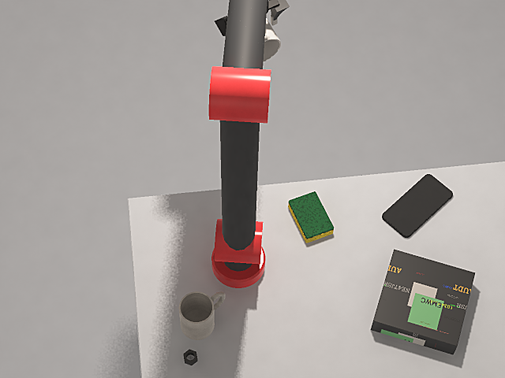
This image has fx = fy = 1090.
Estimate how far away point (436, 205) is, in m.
2.321
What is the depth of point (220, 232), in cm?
212.4
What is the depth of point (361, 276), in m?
2.243
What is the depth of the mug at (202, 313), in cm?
218.0
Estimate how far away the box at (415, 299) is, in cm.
211.7
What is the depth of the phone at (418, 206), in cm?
227.3
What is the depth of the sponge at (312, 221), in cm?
239.3
